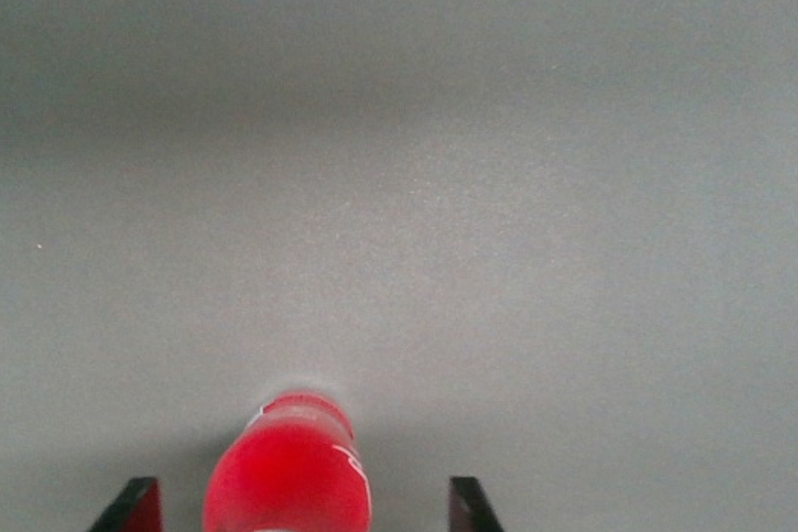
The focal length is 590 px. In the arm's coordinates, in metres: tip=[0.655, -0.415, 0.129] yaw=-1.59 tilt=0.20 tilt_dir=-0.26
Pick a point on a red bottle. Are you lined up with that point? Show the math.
Red bottle: at (285, 513)
Where the gripper would land: (296, 495)
Error right in the image ≈ -0.003 m
Error up in the image ≈ 0.001 m
Image right, in the arm's axes = (cos(yaw), sin(yaw)) = (cos(-1.59), sin(-1.59)) = (-0.019, -1.000)
Image up, in the arm's axes = (-sin(yaw), cos(yaw)) = (1.000, -0.019)
Move = error right * image right + error up * image up = -0.003 * (-0.019, -1.000) + 0.001 * (1.000, -0.019) = (0.001, 0.003) m
New position = tip + move = (0.655, -0.415) + (0.001, 0.003) = (0.656, -0.412) m
Distance to move = sqrt(0.001^2 + 0.003^2) = 0.003 m
Lined up (within 0.02 m)? 0.003 < 0.02, so yes
